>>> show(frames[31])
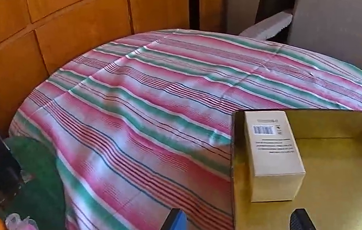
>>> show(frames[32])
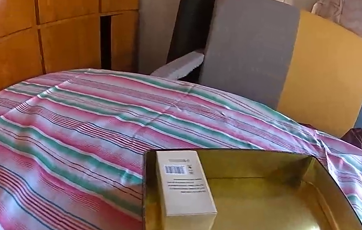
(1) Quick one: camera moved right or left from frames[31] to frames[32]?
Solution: right
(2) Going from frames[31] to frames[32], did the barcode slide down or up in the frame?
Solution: down
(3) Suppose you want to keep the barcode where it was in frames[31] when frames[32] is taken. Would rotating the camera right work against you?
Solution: yes
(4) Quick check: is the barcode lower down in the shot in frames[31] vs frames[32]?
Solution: no
